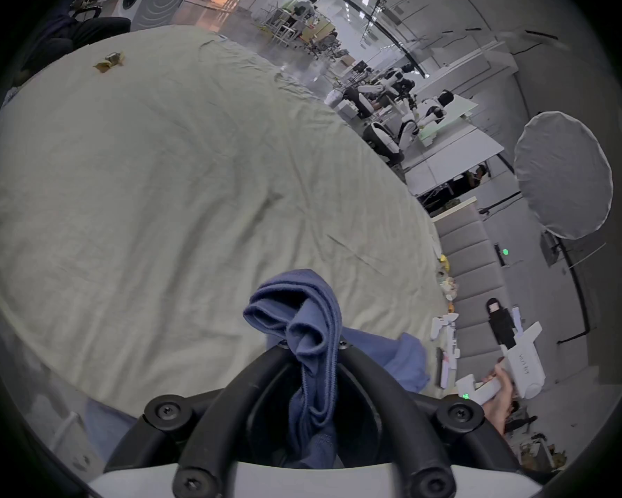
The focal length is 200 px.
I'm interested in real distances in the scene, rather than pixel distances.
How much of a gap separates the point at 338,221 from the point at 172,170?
34.1 cm

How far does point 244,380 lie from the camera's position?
0.204 feet

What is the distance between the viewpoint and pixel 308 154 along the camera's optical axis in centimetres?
47.1

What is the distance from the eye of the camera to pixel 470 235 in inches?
39.02

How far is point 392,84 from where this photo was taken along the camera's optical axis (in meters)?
2.521

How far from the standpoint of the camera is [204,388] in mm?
159

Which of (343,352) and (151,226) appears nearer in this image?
(343,352)

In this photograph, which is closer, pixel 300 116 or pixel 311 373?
pixel 311 373

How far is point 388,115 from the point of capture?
129.87 inches

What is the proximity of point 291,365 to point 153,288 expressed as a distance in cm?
18.1

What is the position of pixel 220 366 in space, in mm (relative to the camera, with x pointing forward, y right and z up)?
(182, -101, -131)

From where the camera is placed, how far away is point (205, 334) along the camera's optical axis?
0.187 metres

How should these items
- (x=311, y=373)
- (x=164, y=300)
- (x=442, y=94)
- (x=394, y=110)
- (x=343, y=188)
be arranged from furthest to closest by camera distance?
(x=394, y=110) → (x=442, y=94) → (x=343, y=188) → (x=164, y=300) → (x=311, y=373)

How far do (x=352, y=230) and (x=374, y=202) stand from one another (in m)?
0.228

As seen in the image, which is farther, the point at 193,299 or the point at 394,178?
the point at 394,178

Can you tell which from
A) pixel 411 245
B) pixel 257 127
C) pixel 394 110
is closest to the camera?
pixel 257 127

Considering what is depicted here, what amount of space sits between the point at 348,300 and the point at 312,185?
0.255 metres

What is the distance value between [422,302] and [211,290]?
2.236 feet

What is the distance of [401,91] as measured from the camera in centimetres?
250.3

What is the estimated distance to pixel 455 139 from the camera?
2.521 meters

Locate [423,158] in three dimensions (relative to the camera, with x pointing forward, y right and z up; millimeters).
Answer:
(3056, 2075, 1680)

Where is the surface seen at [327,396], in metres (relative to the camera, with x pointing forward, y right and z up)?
(0.074, 0.007, -0.067)

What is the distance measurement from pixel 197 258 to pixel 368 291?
344 mm
